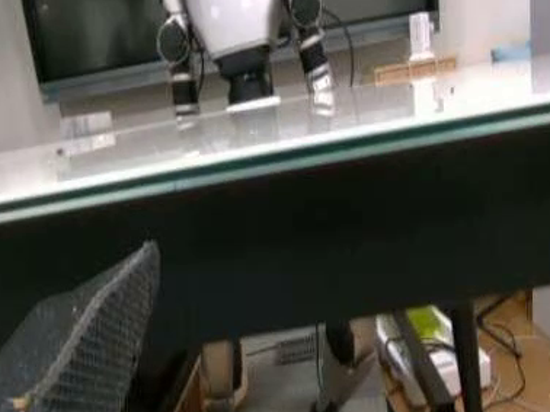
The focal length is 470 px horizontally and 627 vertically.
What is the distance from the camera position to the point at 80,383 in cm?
8.2

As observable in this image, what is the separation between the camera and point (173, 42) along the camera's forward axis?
42.06 inches

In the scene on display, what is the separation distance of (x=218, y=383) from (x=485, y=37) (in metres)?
2.075

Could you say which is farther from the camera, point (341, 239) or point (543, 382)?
point (543, 382)

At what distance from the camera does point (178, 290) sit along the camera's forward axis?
0.535 feet

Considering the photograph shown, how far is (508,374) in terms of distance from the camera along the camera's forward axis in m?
1.539

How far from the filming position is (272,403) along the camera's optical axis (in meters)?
1.436

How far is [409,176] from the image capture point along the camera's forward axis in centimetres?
14.5

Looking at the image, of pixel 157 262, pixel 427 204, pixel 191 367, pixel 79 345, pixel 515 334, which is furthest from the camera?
pixel 515 334

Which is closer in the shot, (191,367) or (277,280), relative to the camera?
(277,280)

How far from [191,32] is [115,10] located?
152.4cm

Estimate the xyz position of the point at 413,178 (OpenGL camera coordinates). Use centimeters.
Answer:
(4.4, 0.7, -14.5)

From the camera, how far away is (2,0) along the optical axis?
100.62 inches

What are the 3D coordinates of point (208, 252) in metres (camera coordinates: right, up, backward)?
(-0.021, -0.012, -0.157)

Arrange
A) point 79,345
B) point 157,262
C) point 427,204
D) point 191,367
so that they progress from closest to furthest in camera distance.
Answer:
1. point 79,345
2. point 157,262
3. point 427,204
4. point 191,367

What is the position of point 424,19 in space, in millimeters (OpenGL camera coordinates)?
(725, 671, -2260)

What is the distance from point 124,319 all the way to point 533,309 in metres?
2.041

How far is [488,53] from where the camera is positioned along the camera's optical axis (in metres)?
2.402

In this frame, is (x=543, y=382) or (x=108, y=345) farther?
(x=543, y=382)

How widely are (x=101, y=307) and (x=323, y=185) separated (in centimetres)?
7.8

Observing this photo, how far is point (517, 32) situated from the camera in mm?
2388

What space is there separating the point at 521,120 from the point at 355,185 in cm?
5.2
